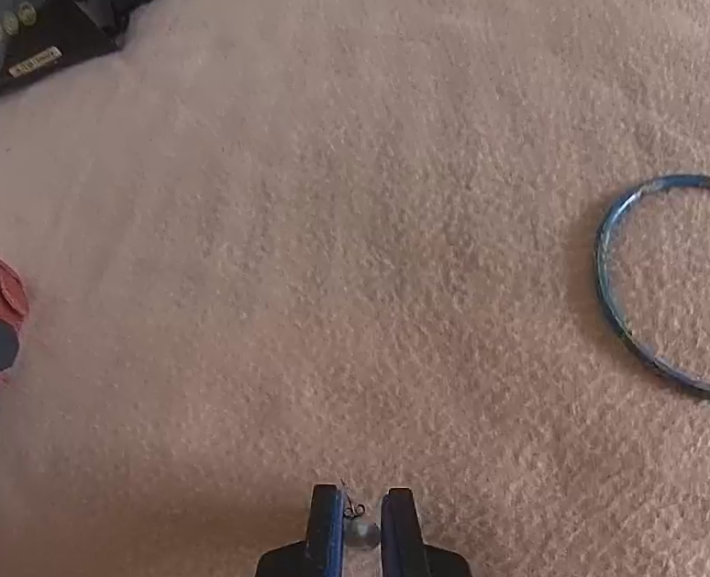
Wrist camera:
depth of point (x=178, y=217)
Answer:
0.199 m
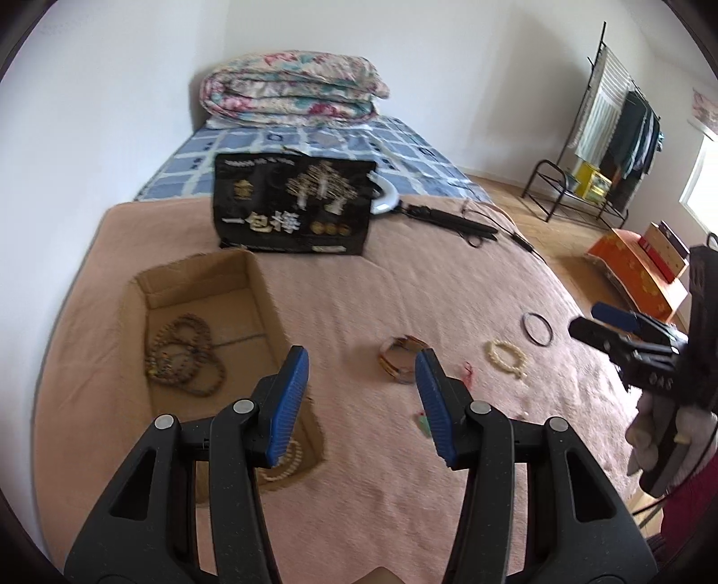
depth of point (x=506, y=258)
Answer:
0.525 m
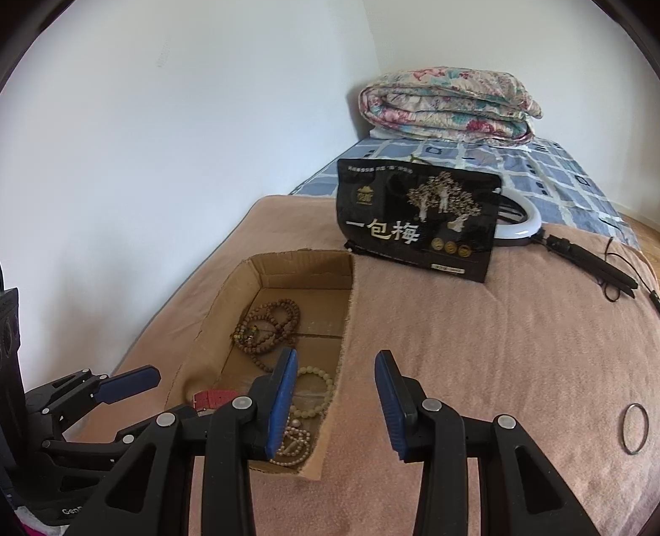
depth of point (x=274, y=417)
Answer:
0.074 m
